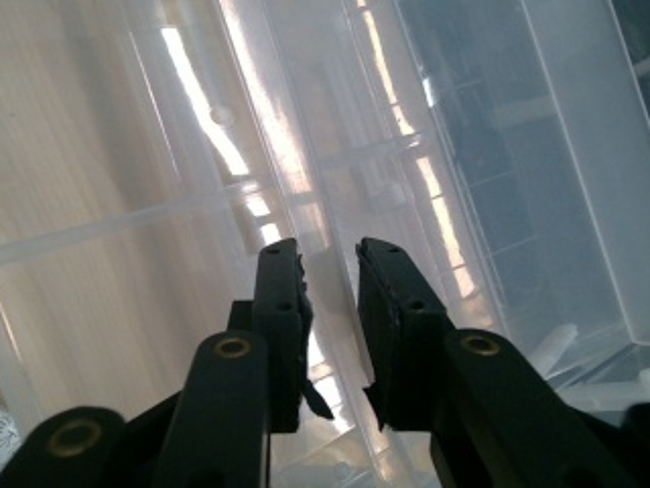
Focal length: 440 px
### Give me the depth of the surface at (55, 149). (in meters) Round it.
0.24 meters

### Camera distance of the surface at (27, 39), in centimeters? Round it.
24 centimeters

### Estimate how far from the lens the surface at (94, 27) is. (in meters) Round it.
0.25 meters

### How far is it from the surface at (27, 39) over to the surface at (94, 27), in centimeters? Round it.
4 centimeters

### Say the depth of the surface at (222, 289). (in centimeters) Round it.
27 centimeters

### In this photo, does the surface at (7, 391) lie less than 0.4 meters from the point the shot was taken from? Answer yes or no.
Yes

